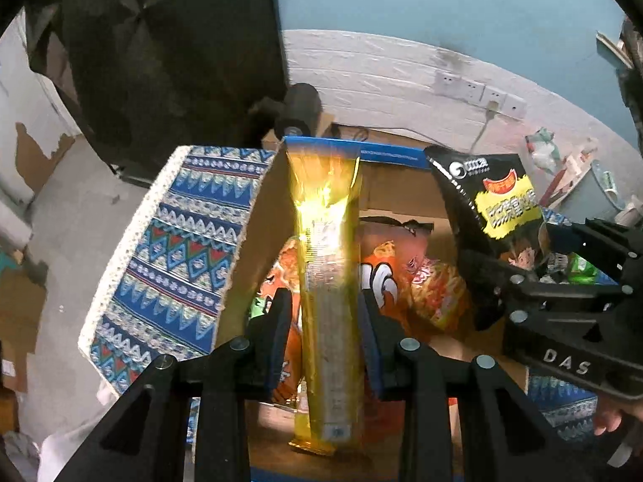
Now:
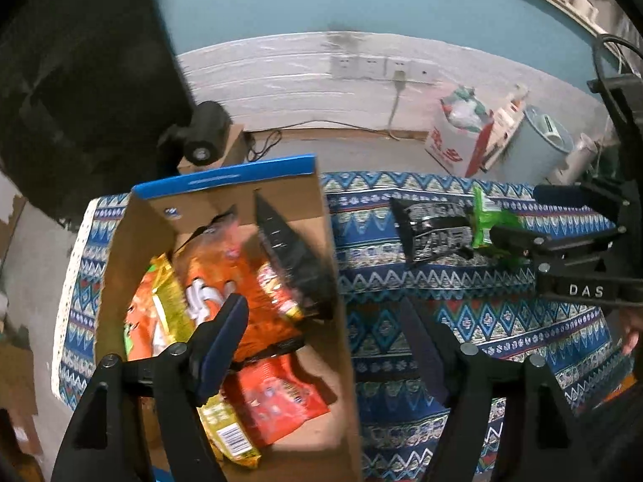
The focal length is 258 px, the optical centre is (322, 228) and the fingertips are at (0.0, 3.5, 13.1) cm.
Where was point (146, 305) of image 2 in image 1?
[290, 278]
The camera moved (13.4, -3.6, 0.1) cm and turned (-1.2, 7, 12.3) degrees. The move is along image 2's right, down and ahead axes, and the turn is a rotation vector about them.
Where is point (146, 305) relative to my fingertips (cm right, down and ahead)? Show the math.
Match in image 1: (290, 278)
Lens distortion: too large to triangulate
Depth by eye ≈ 20.3 cm
Right of the camera ≈ -17.3 cm
Down from the camera ≈ 7.6 cm
Offset = (right, down, depth) - fingertips = (-17.3, 7.6, 20.3) - (0.0, 3.5, 13.1) = (-17.3, 4.1, 7.2) cm
If I closed now, would that point be between the fingertips? no
